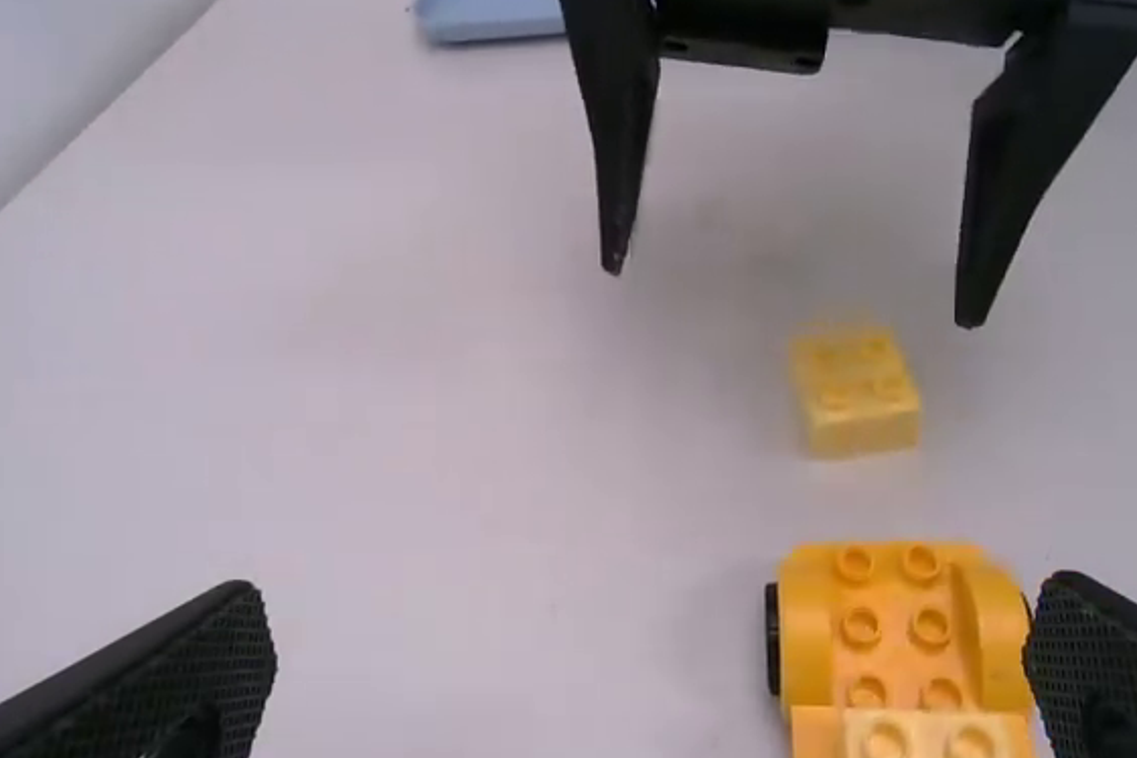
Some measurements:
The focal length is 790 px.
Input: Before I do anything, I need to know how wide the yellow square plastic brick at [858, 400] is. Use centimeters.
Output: Approx. 3.4 cm
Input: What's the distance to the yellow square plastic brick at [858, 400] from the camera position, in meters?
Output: Approx. 0.237 m
